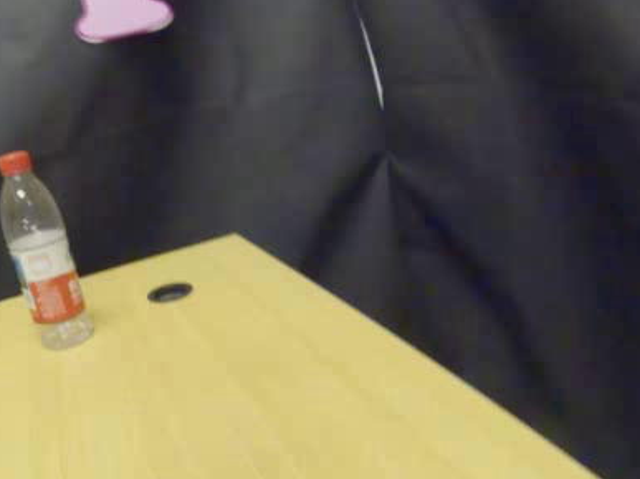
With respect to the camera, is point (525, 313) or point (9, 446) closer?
point (9, 446)

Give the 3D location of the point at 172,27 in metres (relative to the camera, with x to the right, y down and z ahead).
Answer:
(-0.224, -0.435, 0.846)

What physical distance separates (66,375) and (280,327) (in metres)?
0.20

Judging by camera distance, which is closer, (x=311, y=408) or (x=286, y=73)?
(x=311, y=408)

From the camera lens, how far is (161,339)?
18.99 inches

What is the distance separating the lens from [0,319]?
22.45 inches

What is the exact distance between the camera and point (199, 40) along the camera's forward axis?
87.4 cm

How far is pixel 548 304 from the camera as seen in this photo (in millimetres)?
789

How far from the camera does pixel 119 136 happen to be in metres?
0.84

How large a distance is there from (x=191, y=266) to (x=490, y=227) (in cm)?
50.5

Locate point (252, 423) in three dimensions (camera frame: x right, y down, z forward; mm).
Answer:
(-42, 145, 346)

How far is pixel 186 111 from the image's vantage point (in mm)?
891

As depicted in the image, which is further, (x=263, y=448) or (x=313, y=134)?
(x=313, y=134)

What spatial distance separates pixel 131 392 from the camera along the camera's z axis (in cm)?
39.5

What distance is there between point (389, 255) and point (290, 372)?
72.5 centimetres

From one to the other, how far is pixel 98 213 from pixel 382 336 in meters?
0.61

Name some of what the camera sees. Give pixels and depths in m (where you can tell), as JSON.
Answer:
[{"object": "bench", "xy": [252, 412], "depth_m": 0.359}, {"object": "plastic water bottle", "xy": [43, 256]}]

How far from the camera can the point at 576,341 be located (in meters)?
0.74
